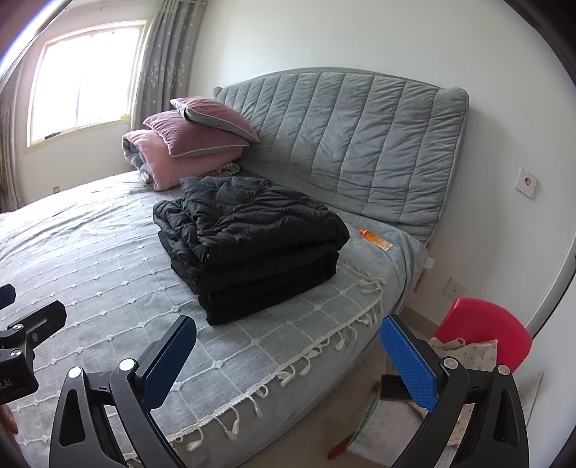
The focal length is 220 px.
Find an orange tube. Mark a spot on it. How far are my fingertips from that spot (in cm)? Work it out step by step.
Where the fingertips would meet: pixel (290, 314), depth ≈ 12.9 cm
Orange tube: pixel (374, 239), depth ≈ 68.8 cm
Forward = object depth − fingertip depth = 68.8 − 12.9 = 55.9 cm
Right of the fingertips ≈ 27.9 cm
Down from the fingertips ≈ -7.8 cm
Total distance = √(forward² + right² + down²) = √(55.9² + 27.9² + (-7.8)²) = 63.0 cm
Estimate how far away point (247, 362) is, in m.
0.296
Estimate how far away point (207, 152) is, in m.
0.946
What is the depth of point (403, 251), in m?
0.658
